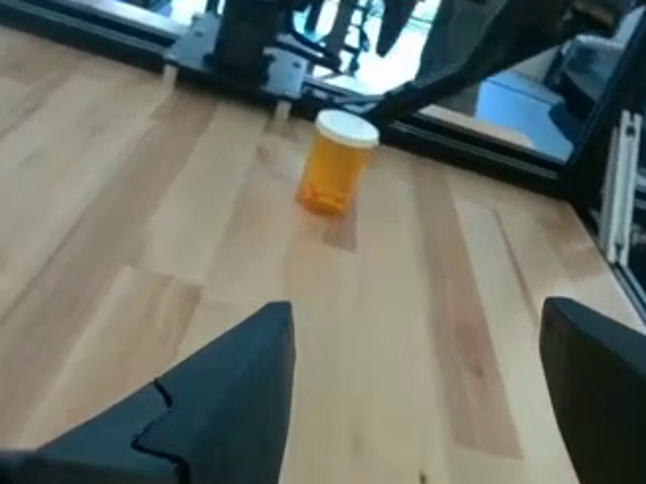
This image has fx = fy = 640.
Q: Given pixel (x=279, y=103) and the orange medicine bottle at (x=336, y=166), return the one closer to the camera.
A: orange medicine bottle at (x=336, y=166)
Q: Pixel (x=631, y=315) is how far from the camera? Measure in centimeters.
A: 48.1
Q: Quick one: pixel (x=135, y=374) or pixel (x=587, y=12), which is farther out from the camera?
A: pixel (x=587, y=12)
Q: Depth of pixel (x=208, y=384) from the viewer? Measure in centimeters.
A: 7.6
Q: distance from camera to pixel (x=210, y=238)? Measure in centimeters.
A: 39.7
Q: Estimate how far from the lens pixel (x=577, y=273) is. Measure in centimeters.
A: 51.2
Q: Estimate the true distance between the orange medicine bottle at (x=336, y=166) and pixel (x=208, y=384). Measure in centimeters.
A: 37.9
